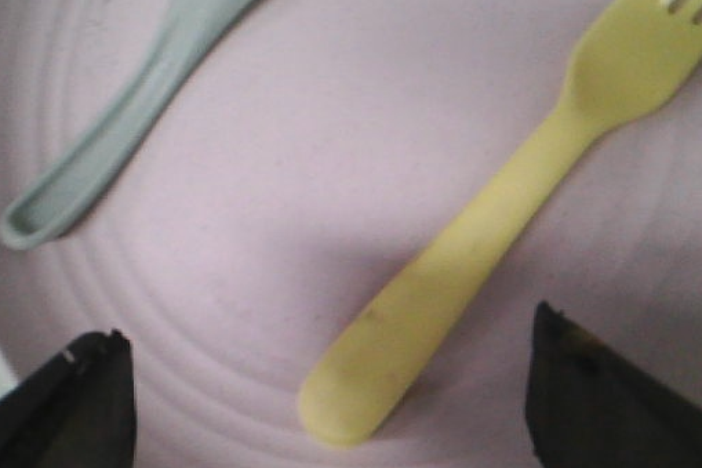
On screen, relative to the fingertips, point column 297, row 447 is lower.
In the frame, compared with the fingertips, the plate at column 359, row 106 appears higher.
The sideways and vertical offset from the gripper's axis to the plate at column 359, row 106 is 9 mm to the right and 27 mm up.
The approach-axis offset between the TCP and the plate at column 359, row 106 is 85 mm.
